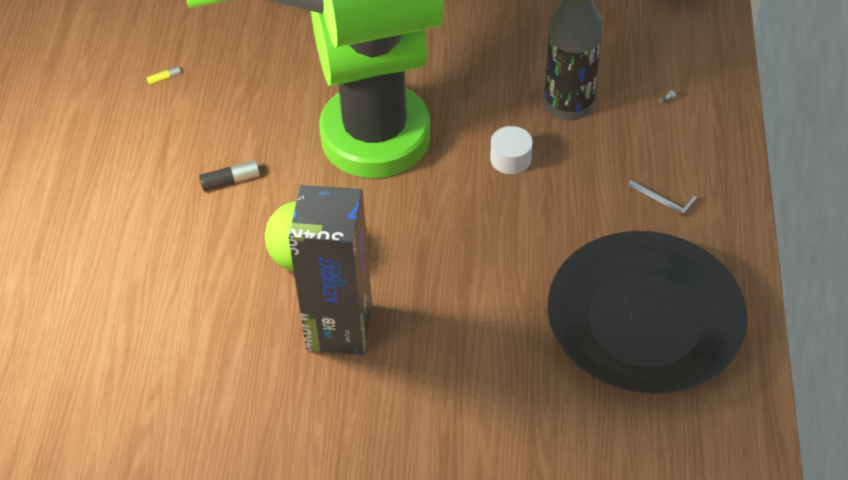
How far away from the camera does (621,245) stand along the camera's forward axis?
1604 mm

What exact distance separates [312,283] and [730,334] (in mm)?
461

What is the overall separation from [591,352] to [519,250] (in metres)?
0.17

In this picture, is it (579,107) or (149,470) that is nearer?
(149,470)

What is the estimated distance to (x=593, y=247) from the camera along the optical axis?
1.60 m

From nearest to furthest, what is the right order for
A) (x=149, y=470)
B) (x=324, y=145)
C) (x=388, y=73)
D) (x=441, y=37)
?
(x=149, y=470)
(x=388, y=73)
(x=324, y=145)
(x=441, y=37)

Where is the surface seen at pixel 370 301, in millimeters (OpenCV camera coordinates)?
(-60, 69, 1559)

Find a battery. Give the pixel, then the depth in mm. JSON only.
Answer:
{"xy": [229, 175], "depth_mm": 1680}

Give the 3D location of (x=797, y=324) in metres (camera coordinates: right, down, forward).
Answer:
(0.603, 0.136, 2.259)

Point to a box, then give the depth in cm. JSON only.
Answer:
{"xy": [331, 268], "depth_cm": 141.7}

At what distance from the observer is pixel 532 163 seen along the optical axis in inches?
67.17

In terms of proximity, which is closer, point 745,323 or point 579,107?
point 745,323

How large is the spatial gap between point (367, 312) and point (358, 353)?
46 millimetres

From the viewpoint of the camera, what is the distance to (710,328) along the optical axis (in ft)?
5.07

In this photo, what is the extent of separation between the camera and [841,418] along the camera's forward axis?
6.386 feet

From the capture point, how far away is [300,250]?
1.40 metres

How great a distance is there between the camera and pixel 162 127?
5.758 ft

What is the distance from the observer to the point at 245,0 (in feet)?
6.22

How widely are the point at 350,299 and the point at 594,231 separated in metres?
0.34
